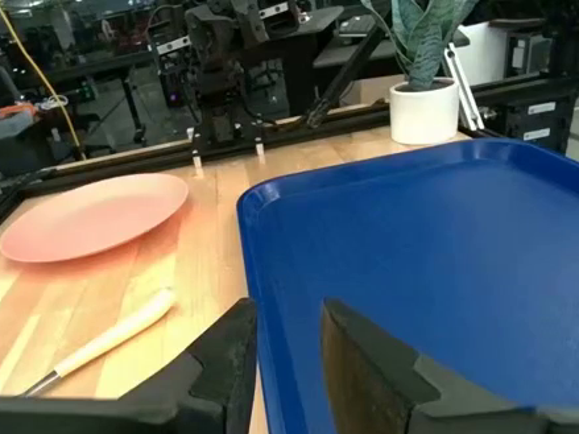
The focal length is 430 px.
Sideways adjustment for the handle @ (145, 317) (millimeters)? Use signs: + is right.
-97
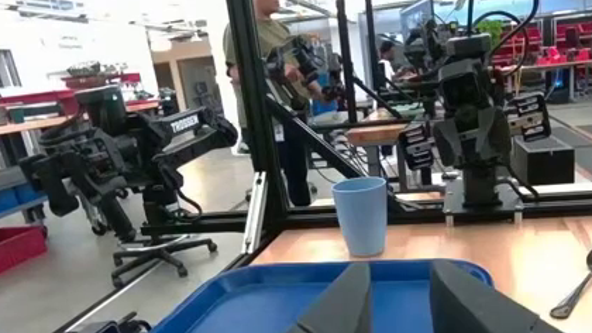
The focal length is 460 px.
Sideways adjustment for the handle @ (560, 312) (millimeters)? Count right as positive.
+183
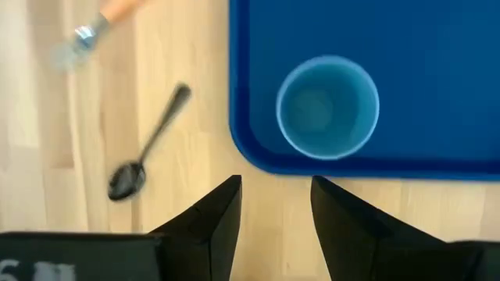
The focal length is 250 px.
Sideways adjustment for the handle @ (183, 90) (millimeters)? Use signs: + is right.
-97
